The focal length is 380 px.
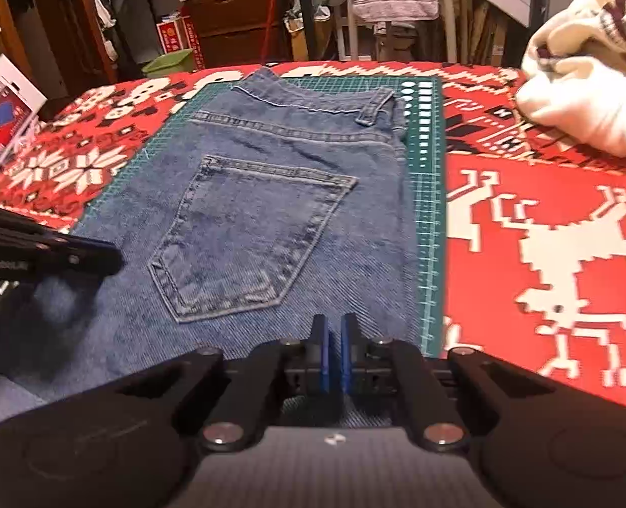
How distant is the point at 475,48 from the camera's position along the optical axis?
123.0cm

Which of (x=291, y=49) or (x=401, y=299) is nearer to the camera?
(x=401, y=299)

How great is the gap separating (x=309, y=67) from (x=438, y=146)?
0.248 metres

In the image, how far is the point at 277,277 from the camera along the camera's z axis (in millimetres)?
194

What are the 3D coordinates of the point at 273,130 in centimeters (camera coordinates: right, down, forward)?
(-3.1, -9.3, 27.4)

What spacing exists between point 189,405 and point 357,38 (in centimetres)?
128.0

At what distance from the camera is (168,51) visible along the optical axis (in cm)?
175.8

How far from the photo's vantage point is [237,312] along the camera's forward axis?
0.184 metres

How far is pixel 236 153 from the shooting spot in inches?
10.30

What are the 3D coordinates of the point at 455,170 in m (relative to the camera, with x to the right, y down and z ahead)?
(0.105, -0.061, 0.257)

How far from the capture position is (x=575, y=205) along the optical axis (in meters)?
0.214

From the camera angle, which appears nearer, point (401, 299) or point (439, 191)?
point (401, 299)

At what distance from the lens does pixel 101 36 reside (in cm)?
148.5

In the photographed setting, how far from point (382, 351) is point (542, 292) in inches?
5.24

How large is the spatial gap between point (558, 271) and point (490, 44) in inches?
57.90

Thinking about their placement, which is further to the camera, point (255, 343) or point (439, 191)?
point (439, 191)

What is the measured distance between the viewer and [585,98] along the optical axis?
0.221 meters
